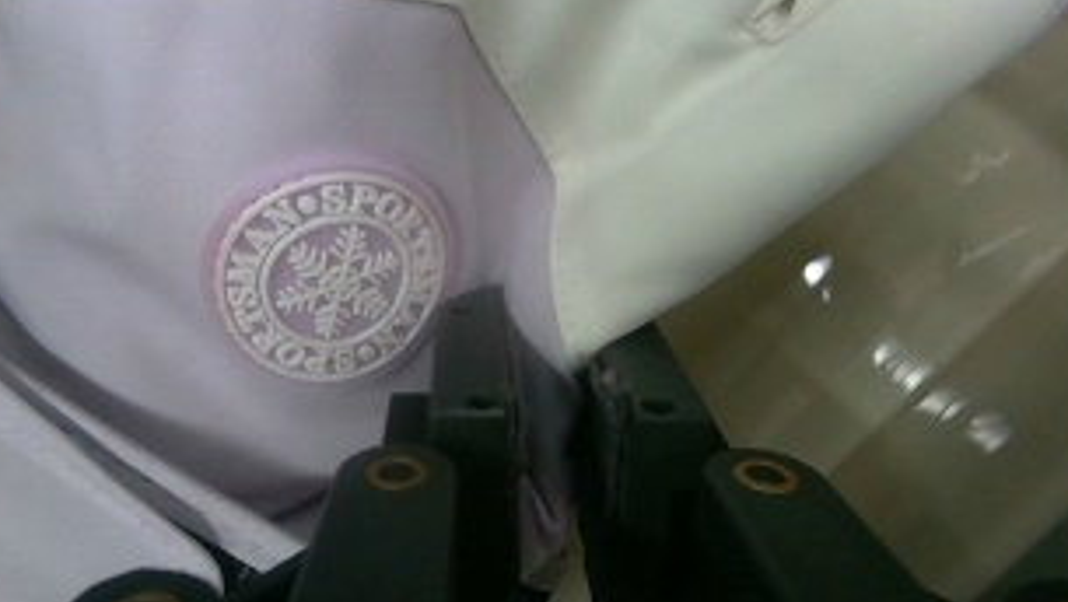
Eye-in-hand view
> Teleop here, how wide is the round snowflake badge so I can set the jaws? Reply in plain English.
Looks like 2.6 centimeters.
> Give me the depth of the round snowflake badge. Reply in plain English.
About 8.5 centimeters from the camera.
